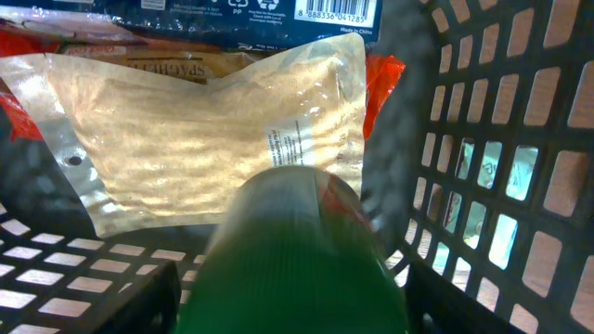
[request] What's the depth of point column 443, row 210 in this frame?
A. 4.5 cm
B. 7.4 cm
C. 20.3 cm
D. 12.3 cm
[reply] C
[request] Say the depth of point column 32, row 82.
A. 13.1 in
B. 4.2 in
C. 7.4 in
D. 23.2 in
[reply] C
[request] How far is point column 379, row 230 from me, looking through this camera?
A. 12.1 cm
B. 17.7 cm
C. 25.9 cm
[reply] C
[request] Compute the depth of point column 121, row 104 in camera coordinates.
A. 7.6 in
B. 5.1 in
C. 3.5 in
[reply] A
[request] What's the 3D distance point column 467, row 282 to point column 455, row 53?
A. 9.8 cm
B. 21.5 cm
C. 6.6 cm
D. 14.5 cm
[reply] D
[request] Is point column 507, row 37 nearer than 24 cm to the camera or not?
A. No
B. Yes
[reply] B
